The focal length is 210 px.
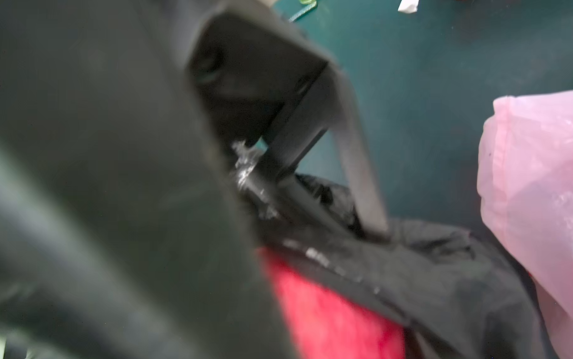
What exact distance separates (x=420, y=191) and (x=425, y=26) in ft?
0.814

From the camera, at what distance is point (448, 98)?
27.7 centimetres

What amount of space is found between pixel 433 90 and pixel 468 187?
0.439ft

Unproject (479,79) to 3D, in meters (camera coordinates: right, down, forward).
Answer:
(0.253, -0.123, 0.267)

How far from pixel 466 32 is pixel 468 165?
0.188m

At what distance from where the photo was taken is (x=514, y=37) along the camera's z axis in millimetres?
261

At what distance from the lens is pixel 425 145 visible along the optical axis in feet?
0.902

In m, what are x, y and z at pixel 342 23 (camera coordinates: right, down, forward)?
(0.107, -0.279, 0.397)

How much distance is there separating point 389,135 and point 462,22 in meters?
0.188

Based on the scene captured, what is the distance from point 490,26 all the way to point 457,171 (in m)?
0.203

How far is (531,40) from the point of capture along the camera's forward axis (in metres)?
0.253

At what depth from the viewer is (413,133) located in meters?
0.286

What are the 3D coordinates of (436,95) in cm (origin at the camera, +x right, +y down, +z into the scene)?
(20.8, -10.8, 28.5)

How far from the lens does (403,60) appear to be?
32.1 cm

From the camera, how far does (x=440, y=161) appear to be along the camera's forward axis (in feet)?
0.860

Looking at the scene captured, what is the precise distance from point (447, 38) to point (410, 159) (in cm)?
18.3

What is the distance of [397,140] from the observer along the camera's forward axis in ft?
0.961

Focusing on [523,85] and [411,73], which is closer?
[523,85]

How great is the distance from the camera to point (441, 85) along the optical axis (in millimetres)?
286
